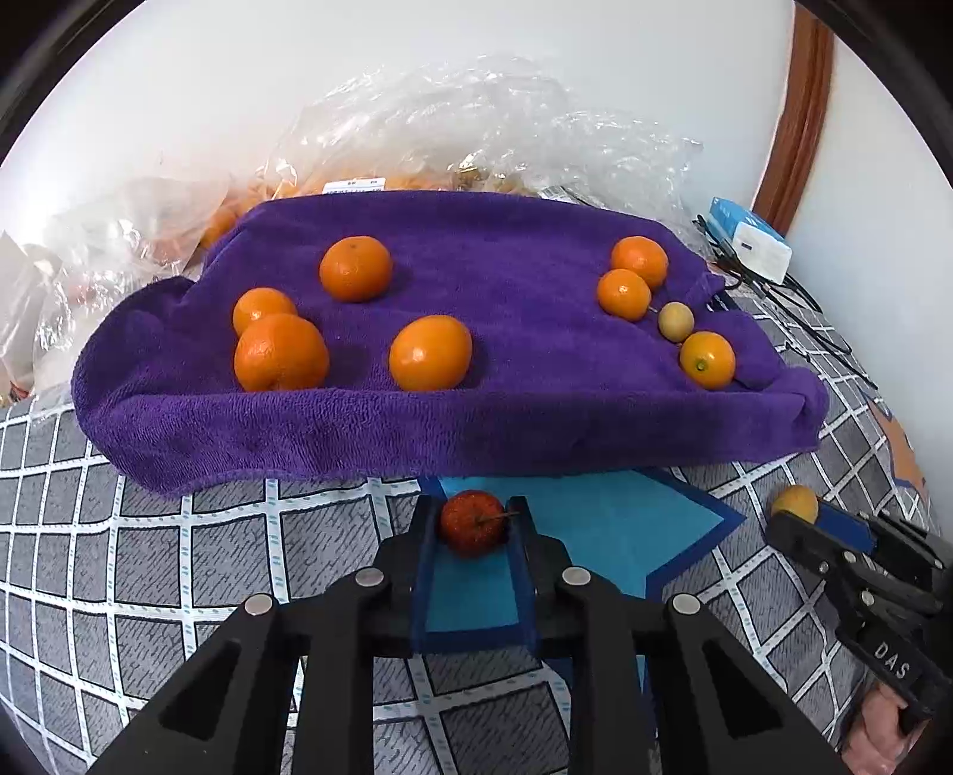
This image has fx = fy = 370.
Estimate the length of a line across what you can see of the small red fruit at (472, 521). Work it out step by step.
True span ≈ 2.2 cm
Endpoints: (467, 559), (477, 491)
Span in the image = √((477 − 467)² + (559 − 491)²) = 69 px
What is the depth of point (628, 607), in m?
0.07
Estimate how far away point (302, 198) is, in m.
0.22
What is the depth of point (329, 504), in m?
0.12
